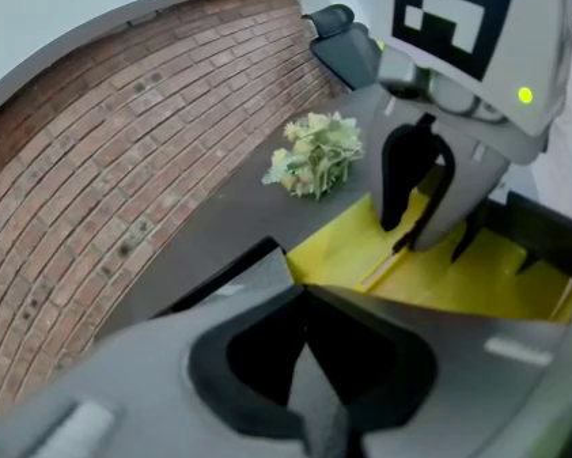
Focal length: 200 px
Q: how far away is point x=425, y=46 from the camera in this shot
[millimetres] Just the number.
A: 53
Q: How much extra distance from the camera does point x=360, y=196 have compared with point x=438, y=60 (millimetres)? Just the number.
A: 227
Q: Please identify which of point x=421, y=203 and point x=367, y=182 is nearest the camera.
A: point x=421, y=203
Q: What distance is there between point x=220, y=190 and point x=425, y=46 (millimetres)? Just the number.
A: 678
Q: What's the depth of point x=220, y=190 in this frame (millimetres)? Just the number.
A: 668
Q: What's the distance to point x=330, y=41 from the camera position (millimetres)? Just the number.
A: 696
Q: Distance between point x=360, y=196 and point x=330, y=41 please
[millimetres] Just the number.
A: 928
